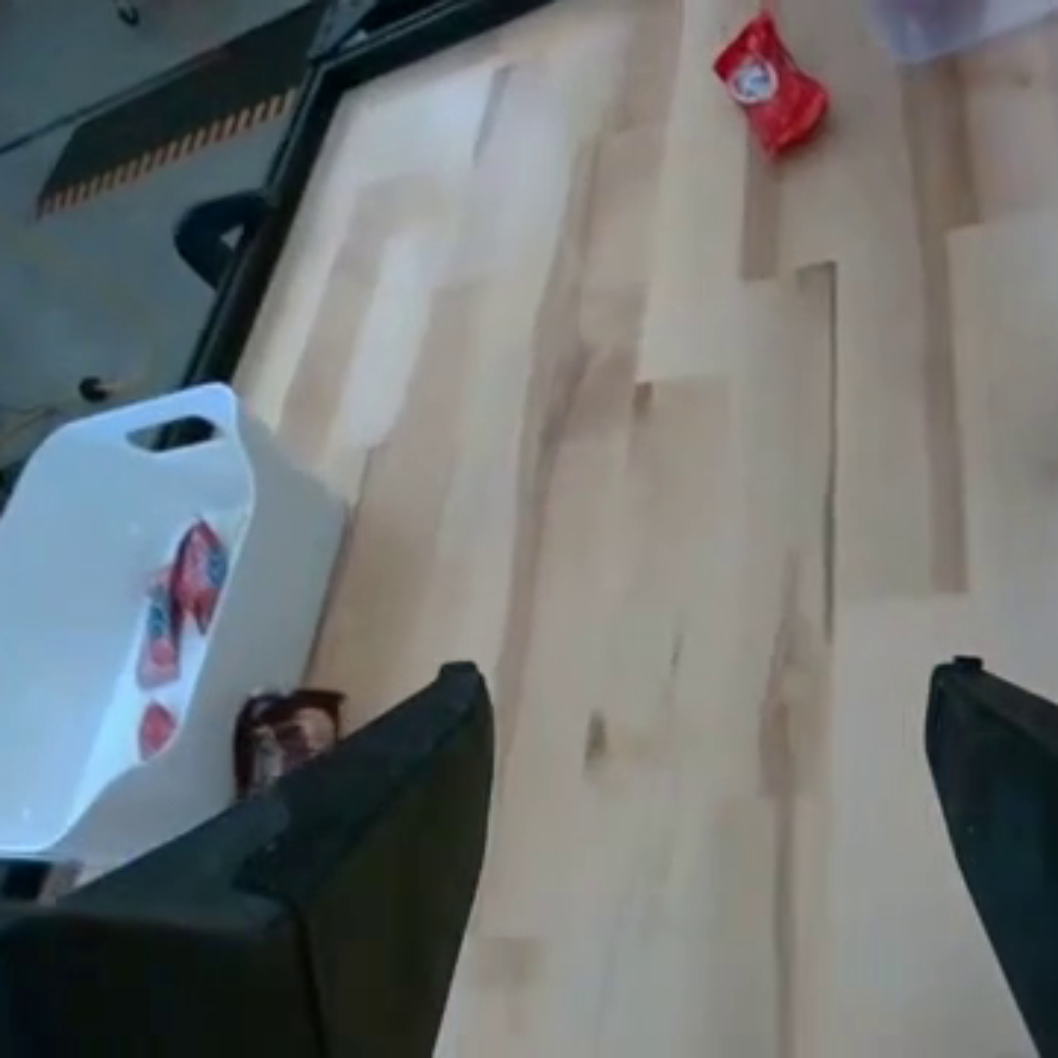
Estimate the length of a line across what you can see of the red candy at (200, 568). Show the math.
Physical size ≈ 4.8 cm
Edges: (195, 620), (206, 524)
Size in the image = √((206 − 195)² + (620 − 524)²) = 97 px
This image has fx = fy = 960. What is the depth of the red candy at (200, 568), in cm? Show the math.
Distance = focal length × physical size ÷ size in the image = 960 × 4.8 ÷ 97 = 47.5 cm
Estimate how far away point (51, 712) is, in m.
0.43
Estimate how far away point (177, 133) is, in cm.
320.6
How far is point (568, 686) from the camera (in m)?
0.35
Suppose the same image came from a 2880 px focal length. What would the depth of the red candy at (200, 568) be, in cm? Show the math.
Distance = focal length × physical size ÷ size in the image = 2880 × 4.8 ÷ 97 = 142.5 cm
